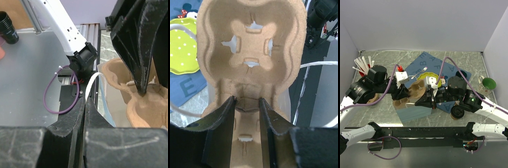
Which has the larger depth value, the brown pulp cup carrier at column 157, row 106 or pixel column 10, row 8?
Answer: pixel column 10, row 8
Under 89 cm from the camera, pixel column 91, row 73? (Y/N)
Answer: Y
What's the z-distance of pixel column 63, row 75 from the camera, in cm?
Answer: approx. 59.3 cm
